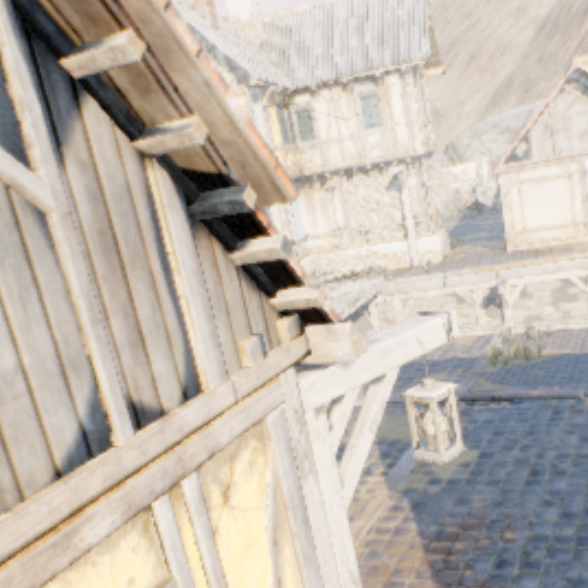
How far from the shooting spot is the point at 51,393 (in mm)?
2482

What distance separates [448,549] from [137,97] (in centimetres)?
578

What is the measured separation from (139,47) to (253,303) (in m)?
1.38

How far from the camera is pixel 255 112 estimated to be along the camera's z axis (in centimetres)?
2399

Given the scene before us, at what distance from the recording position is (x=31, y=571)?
7.30 ft

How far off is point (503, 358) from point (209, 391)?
10934 mm

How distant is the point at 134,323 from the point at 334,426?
1.66m

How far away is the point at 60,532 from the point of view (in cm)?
234

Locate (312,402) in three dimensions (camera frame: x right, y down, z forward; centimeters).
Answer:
(12, 63, 392)

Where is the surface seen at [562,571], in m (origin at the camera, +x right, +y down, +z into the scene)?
(2.55, 2.63, 6.15)

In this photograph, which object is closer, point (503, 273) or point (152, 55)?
point (152, 55)

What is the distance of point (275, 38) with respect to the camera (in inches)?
1094

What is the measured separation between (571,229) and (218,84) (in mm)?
24412

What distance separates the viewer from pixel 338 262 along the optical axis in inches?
1093

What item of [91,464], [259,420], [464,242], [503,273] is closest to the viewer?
[91,464]

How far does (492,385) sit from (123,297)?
32.7 ft

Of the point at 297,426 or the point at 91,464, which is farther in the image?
the point at 297,426

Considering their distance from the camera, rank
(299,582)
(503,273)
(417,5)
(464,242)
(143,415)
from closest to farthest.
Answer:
1. (143,415)
2. (299,582)
3. (503,273)
4. (417,5)
5. (464,242)

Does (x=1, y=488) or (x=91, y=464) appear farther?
(x=91, y=464)

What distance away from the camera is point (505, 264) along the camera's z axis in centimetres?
2239

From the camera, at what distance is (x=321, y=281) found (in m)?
25.8

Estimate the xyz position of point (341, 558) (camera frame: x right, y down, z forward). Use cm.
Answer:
(30, 161, 408)

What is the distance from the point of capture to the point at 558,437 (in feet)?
29.7
